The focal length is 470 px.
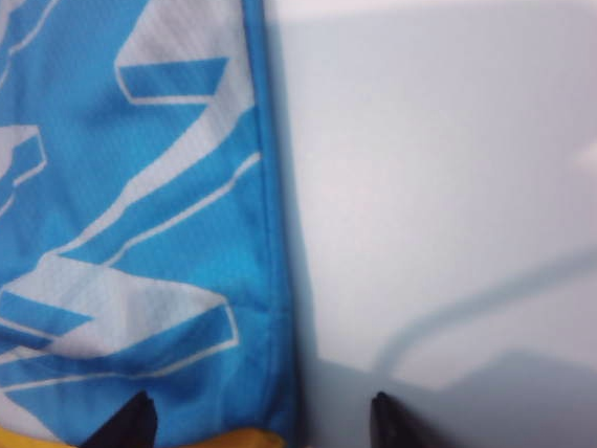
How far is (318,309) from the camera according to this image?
0.112 metres

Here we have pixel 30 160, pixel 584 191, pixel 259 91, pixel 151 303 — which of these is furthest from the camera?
pixel 30 160

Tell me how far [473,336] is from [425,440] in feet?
0.076

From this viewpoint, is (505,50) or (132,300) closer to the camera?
(505,50)

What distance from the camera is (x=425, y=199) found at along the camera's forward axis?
0.095 metres

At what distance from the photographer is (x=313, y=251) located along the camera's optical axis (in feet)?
0.362

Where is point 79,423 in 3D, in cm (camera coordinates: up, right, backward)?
(-6.4, -7.1, -15.6)

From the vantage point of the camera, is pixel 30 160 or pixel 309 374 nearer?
pixel 309 374

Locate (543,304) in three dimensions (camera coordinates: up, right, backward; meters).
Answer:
(-0.015, 0.044, -0.086)

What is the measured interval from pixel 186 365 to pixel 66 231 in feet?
0.202

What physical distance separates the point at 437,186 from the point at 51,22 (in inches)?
4.96

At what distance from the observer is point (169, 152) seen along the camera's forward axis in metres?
0.125

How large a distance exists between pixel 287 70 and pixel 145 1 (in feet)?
0.141

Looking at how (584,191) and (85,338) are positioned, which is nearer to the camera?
(584,191)

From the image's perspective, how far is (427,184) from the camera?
0.309 ft

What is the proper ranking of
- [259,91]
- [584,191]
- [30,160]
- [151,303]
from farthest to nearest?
[30,160] → [151,303] → [259,91] → [584,191]

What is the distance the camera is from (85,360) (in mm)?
146

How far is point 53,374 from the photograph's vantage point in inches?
6.46

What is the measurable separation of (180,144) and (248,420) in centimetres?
6.9

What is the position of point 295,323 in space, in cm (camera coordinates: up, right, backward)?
(-2.4, -0.1, -11.6)

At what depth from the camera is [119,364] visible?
0.454 feet

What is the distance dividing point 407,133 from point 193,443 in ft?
0.312

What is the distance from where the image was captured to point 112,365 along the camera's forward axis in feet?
0.462
